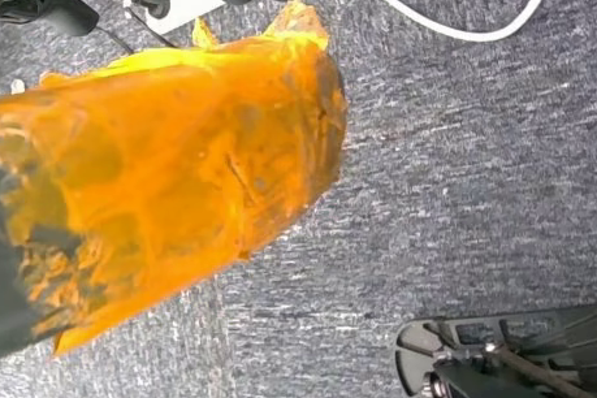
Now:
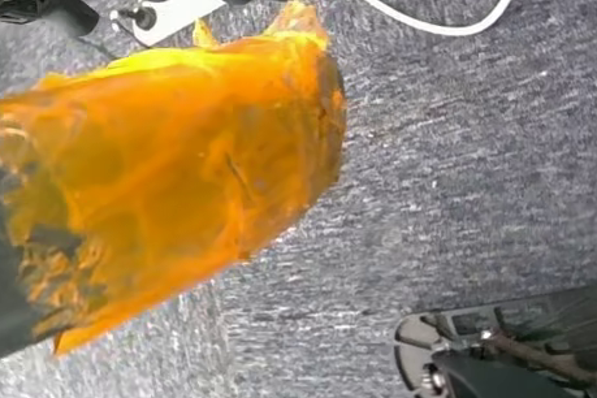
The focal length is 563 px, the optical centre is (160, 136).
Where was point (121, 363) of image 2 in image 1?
[121, 350]
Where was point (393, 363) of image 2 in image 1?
[393, 367]
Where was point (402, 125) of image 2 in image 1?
[415, 129]
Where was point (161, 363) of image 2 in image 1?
[160, 353]
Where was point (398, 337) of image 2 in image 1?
[400, 342]
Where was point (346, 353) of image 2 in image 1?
[346, 354]
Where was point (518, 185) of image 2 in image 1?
[531, 197]
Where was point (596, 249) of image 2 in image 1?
out of view
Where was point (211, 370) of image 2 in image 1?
[210, 362]
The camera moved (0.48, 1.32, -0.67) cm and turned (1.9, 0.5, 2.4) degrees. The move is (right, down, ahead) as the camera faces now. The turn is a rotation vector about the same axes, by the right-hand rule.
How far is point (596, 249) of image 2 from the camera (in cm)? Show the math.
Match in image 1: out of view, so can't triangulate
Depth by eye ~ 46.8 cm
